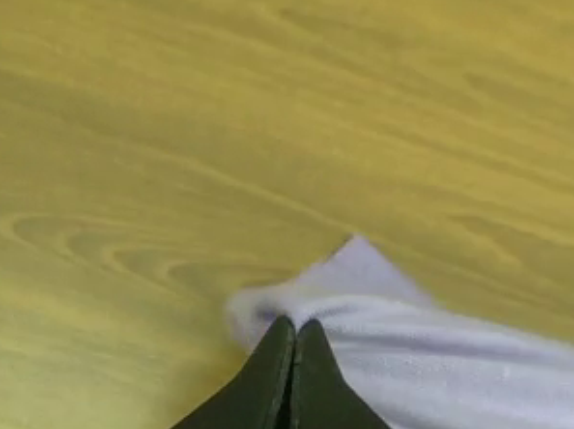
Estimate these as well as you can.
[request] Which is the closer of the two, the surface at (244,60) or the surface at (72,294)?
(A) the surface at (244,60)
(B) the surface at (72,294)
[reply] B
[request] Give me the depth of the surface at (107,20).
(A) 0.416 metres
(B) 0.670 metres
[reply] A
[request] the surface at (145,10) vs the surface at (107,325), which is further away
(A) the surface at (145,10)
(B) the surface at (107,325)
[reply] A
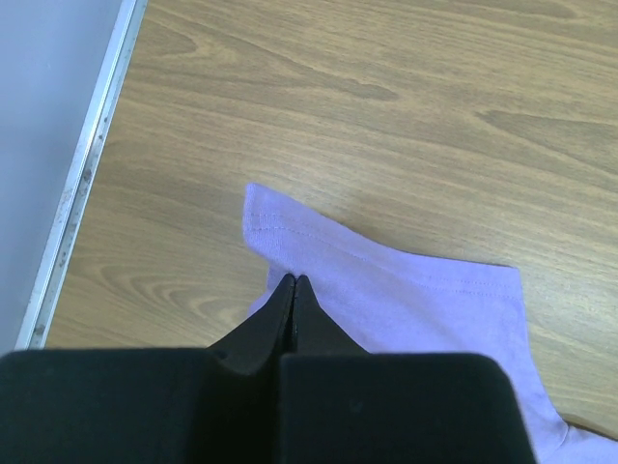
[request] Give me the depth of the surface at (366,204).
(A) 0.139 metres
(B) 0.239 metres
[reply] B
